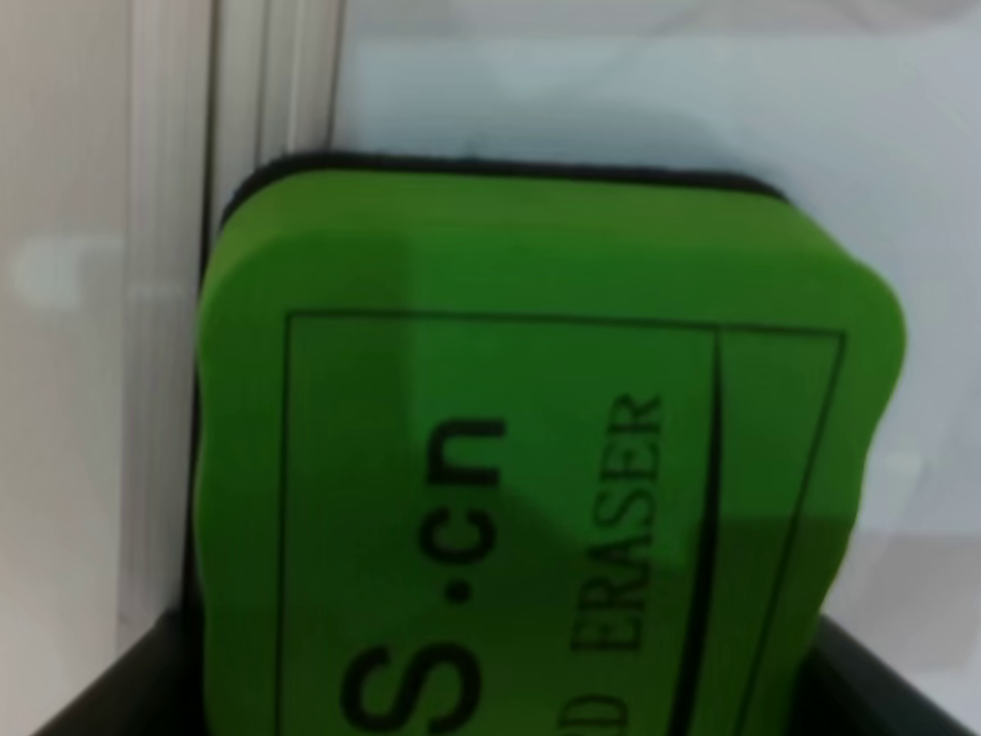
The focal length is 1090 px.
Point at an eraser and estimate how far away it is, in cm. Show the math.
Position in the image: (547, 486)
Endpoints: (196, 478), (859, 494)
Size in the image = √((859 - 196)² + (494 - 478)²) = 663 px
Real size ≈ 5.5 cm
Depth = focal length × real size / size in the image = 1090 × 5.5 / 663 = 9.0 cm
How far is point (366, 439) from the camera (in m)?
0.087
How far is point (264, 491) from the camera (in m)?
0.088
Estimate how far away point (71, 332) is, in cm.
10.4
